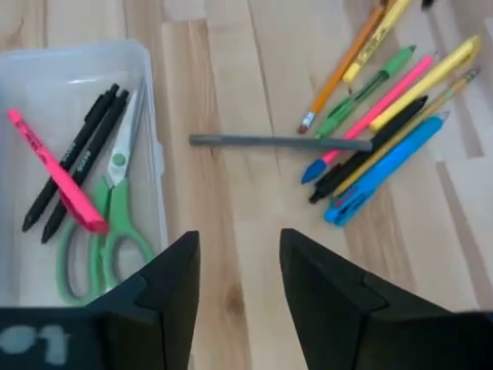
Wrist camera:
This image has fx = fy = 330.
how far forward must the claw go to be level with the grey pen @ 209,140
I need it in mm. 187 mm.
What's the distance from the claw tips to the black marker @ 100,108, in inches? 8.8 in.
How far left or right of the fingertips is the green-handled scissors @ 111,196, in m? 0.092 m to the left.
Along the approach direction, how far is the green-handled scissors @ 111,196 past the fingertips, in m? 0.152 m.
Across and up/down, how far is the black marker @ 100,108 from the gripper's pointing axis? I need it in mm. 108 mm to the left, 23 mm up.
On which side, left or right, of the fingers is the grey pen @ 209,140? Left.
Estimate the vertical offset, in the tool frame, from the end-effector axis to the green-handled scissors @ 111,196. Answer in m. 0.042 m down.
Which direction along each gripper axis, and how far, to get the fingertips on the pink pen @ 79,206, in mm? 111 mm to the left, 43 mm down, 134 mm forward.
